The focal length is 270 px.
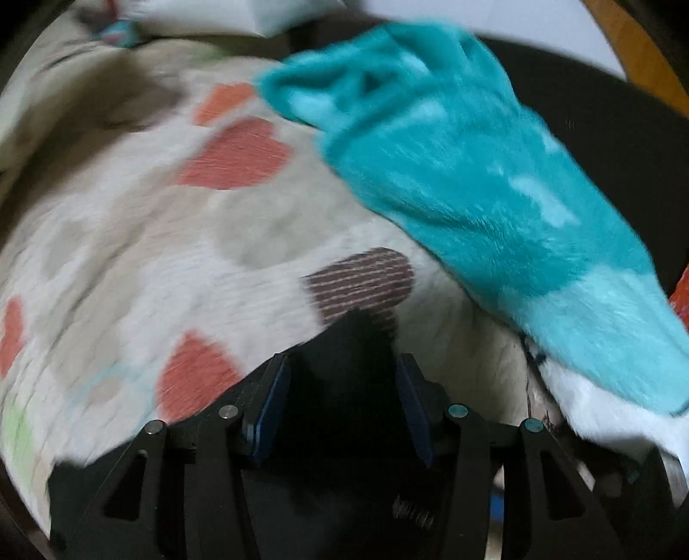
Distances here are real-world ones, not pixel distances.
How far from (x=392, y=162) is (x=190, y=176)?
158 millimetres

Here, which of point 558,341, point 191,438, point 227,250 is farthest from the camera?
point 227,250

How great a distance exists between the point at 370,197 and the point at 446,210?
2.35 inches

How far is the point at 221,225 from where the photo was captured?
169 millimetres

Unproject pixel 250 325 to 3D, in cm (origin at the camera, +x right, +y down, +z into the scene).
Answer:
(-5.6, 2.1, 15.3)

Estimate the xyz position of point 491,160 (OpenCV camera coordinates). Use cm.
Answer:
(8.2, -7.2, 11.7)

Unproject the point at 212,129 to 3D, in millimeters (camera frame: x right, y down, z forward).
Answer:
(-121, -149, 191)

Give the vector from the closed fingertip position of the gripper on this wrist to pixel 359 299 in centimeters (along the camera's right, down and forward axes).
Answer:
(1.0, -2.9, 3.7)

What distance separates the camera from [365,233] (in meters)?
0.18

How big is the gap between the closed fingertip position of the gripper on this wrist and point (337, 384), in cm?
1.4

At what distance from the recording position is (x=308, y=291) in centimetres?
16.5

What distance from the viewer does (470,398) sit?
0.15 m

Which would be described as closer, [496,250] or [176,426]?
[176,426]

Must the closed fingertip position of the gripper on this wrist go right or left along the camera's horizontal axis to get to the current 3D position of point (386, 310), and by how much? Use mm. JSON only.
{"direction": "right", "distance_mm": 27}

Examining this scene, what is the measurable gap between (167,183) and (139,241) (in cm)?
5.5

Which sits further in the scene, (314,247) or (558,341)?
(314,247)

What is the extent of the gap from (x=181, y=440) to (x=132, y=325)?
12.4 centimetres

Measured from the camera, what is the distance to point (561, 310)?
104 mm

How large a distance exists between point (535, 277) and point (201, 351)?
0.19 metres

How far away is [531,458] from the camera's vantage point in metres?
0.05

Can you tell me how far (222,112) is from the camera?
200 mm

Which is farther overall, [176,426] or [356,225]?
[356,225]

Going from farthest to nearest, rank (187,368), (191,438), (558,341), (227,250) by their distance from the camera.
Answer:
(227,250)
(187,368)
(558,341)
(191,438)

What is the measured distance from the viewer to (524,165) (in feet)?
0.38

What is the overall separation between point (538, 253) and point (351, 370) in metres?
0.12

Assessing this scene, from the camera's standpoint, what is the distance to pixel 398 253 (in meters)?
0.18

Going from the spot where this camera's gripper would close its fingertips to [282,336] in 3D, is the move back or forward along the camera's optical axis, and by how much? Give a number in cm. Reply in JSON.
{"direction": "forward", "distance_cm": 2.3}
